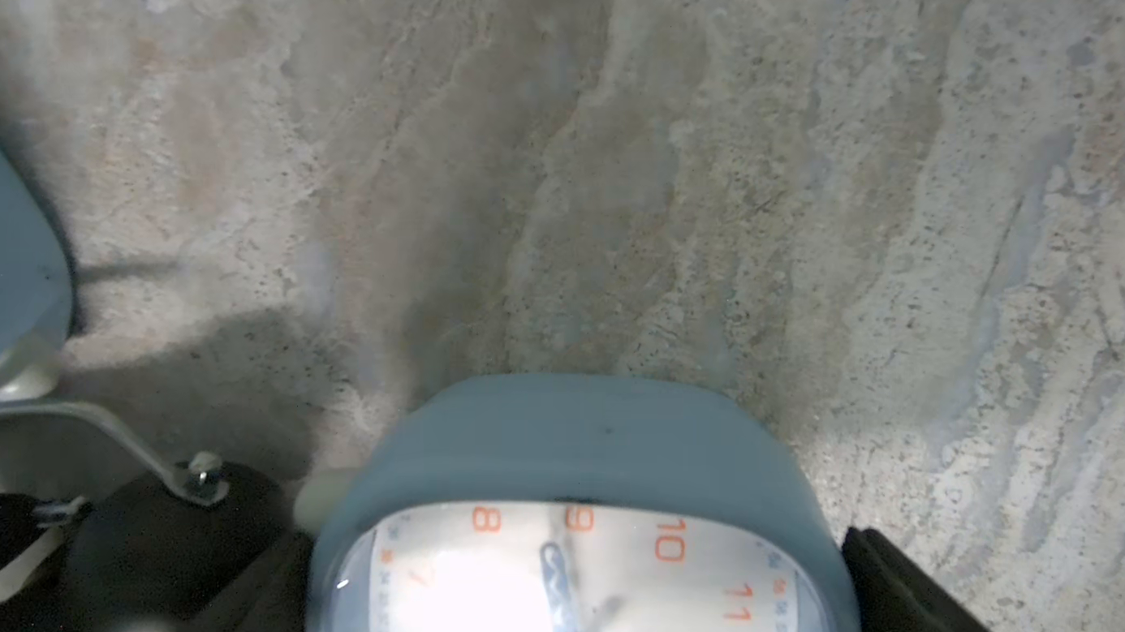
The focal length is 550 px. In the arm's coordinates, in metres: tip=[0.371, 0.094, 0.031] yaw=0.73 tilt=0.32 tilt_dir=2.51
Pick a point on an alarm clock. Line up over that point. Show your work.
Alarm clock: at (575, 578)
Spot straight below the gripper: (571, 563)
Gap right in the picture ≈ 0.002 m
Gap up in the picture ≈ 0.008 m (as if seen from straight overhead; perspective puts the point's pixel below the landing spot)
Picture right, in the arm's axes = (cos(yaw), sin(yaw)) = (cos(0.73), sin(0.73)) = (0.745, 0.667)
Picture up, in the arm's axes = (-sin(yaw), cos(yaw)) = (-0.667, 0.745)
Move = gap right · picture right + gap up · picture up = 0.002 · (0.745, 0.667) + 0.008 · (-0.667, 0.745) = (-0.004, 0.007) m
New position = tip + move = (0.371, 0.094) + (-0.004, 0.007) = (0.367, 0.101) m
Distance to move = √((-0.004)² + 0.007²) = 0.008 m
Lined up already (within 0.02 m)? 0.008 < 0.02, so yes
